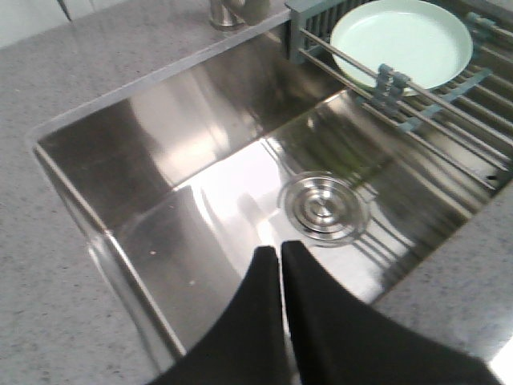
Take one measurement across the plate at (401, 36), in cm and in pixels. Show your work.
Actual size: about 18.0 cm
Edges: (342, 17), (469, 59)
Size in pixels = sqrt((469 - 342)^2 + (59 - 17)^2) = 134 px
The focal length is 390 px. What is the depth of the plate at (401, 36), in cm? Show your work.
Distance from the camera = focal length * actual size / size in pixels = 390 * 18.0 / 134 = 52.4 cm
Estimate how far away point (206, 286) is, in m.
0.508
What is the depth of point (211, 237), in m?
0.553
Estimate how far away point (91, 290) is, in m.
0.297
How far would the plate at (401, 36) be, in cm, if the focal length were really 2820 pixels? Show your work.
Distance from the camera = focal length * actual size / size in pixels = 2820 * 18.0 / 134 = 378.8 cm
